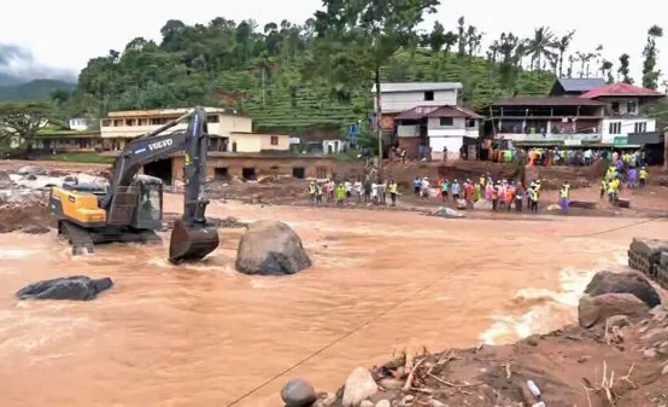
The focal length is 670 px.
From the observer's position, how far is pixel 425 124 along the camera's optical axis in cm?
5144

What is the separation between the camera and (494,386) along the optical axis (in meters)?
7.40

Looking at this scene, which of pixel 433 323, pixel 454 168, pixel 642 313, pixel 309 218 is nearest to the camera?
pixel 642 313

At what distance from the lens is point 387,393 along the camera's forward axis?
7.30 meters

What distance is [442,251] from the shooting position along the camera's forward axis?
76.0 ft

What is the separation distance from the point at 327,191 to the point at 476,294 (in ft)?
82.6

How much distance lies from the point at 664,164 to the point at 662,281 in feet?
93.8

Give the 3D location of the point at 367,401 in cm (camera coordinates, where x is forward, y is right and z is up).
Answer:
(711, 36, -209)

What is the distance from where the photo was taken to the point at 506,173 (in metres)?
41.7

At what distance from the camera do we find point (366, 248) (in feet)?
78.6

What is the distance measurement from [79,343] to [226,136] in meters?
53.2

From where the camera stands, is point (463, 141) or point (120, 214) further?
point (463, 141)

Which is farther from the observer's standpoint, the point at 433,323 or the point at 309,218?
the point at 309,218

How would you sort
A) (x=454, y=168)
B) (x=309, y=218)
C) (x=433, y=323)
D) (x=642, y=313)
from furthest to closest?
1. (x=454, y=168)
2. (x=309, y=218)
3. (x=433, y=323)
4. (x=642, y=313)

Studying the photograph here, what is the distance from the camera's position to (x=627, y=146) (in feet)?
156

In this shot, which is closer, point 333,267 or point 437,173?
point 333,267

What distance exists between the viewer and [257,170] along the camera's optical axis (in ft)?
189

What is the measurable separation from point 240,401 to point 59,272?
11.1 metres

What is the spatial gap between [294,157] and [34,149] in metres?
39.9

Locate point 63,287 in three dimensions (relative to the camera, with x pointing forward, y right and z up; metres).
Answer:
(15.09, -6.07, -1.88)

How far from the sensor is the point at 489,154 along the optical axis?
47062 millimetres

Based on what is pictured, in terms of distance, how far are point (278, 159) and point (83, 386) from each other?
47768mm

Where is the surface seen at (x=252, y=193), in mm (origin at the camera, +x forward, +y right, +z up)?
(45562, -5521, 697)
